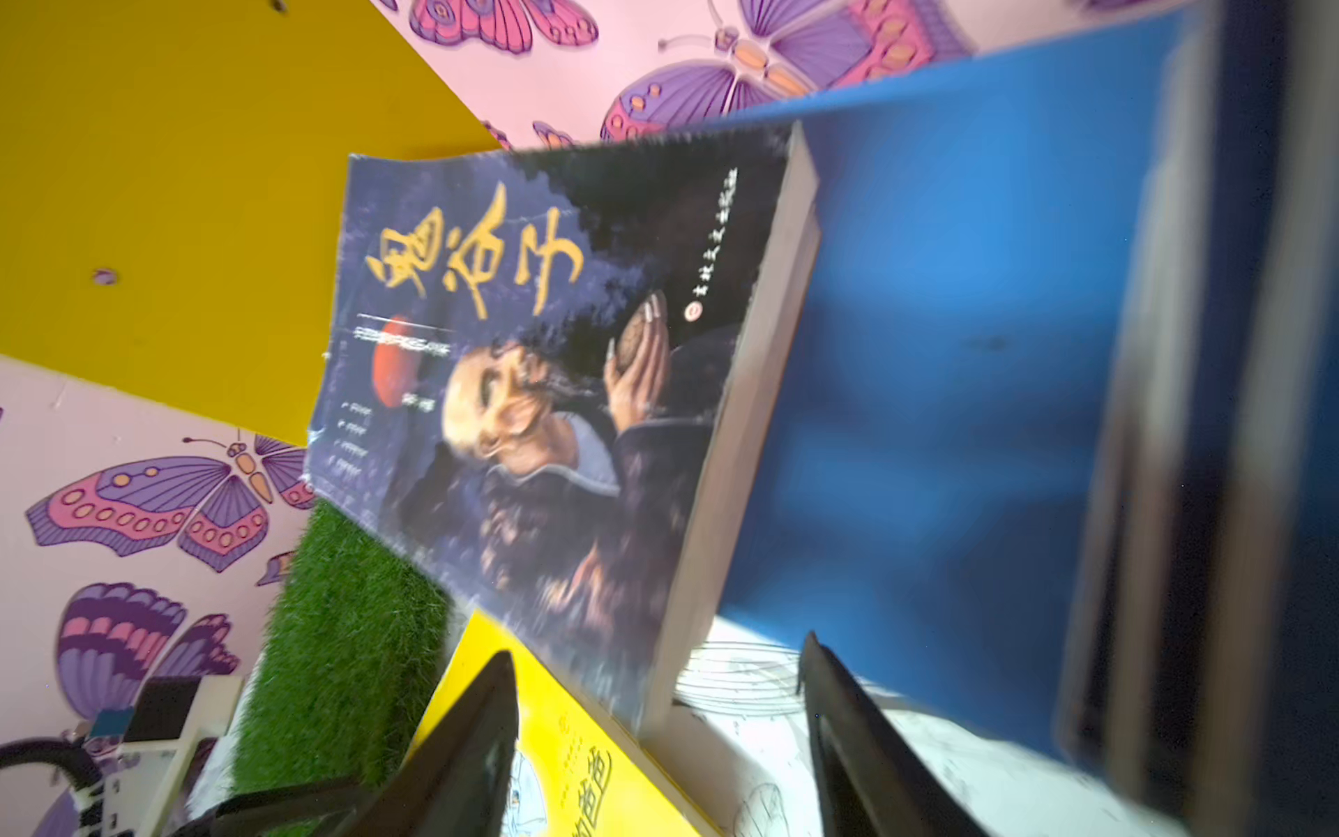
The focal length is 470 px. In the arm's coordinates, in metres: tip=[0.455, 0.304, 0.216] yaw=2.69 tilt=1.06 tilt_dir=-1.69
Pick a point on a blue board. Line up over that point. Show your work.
Blue board: at (909, 538)
Where the gripper would land: (749, 677)
Error right in the image: about 0.050 m
Error up in the image: about 0.030 m
Image right, in the arm's axes = (cos(yaw), sin(yaw)) = (cos(2.69), sin(2.69)) = (-0.900, 0.436)
Image up, in the arm's axes = (-sin(yaw), cos(yaw)) = (-0.436, -0.900)
Move = error right * image right + error up * image up = 0.050 * (-0.900, 0.436) + 0.030 * (-0.436, -0.900) = (-0.058, -0.005) m
New position = tip + move = (0.455, 0.304) + (-0.058, -0.005) = (0.397, 0.299) m
Distance to move = sqrt((-0.058)^2 + (-0.005)^2) = 0.058 m
Already lined up (within 0.02 m)? 0.058 >= 0.02, so no
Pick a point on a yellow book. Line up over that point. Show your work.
Yellow book: at (588, 786)
Where the gripper would land: (749, 677)
Error right in the image: about -0.135 m
Error up in the image: about -0.048 m
Image right, in the arm's axes = (cos(yaw), sin(yaw)) = (cos(2.69), sin(2.69)) = (-0.900, 0.436)
Image up, in the arm's axes = (-sin(yaw), cos(yaw)) = (-0.436, -0.900)
Move = error right * image right + error up * image up = -0.135 * (-0.900, 0.436) + (-0.048) * (-0.436, -0.900) = (0.142, -0.016) m
New position = tip + move = (0.455, 0.304) + (0.142, -0.016) = (0.597, 0.288) m
Distance to move = sqrt(0.142^2 + (-0.016)^2) = 0.143 m
Already lined up (within 0.02 m)? 0.143 >= 0.02, so no
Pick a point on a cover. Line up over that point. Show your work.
Cover: at (546, 283)
Where the gripper would land: (749, 677)
Error right in the image: about -0.040 m
Error up in the image: about 0.112 m
Image right, in the arm's axes = (cos(yaw), sin(yaw)) = (cos(2.69), sin(2.69)) = (-0.900, 0.436)
Image up, in the arm's axes = (-sin(yaw), cos(yaw)) = (-0.436, -0.900)
Move = error right * image right + error up * image up = -0.040 * (-0.900, 0.436) + 0.112 * (-0.436, -0.900) = (-0.013, -0.118) m
New position = tip + move = (0.455, 0.304) + (-0.013, -0.118) = (0.442, 0.186) m
Distance to move = sqrt((-0.013)^2 + (-0.118)^2) = 0.119 m
Already lined up (within 0.02 m)? 0.119 >= 0.02, so no
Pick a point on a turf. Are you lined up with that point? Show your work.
Turf: at (346, 678)
Where the gripper would land: (749, 677)
Error right in the image: about -0.401 m
Error up in the image: about 0.004 m
Image right, in the arm's axes = (cos(yaw), sin(yaw)) = (cos(2.69), sin(2.69)) = (-0.900, 0.436)
Image up, in the arm's axes = (-sin(yaw), cos(yaw)) = (-0.436, -0.900)
Move = error right * image right + error up * image up = -0.401 * (-0.900, 0.436) + 0.004 * (-0.436, -0.900) = (0.359, -0.178) m
New position = tip + move = (0.455, 0.304) + (0.359, -0.178) = (0.814, 0.126) m
Distance to move = sqrt(0.359^2 + (-0.178)^2) = 0.401 m
Lined up (within 0.02 m)? 0.401 >= 0.02, so no
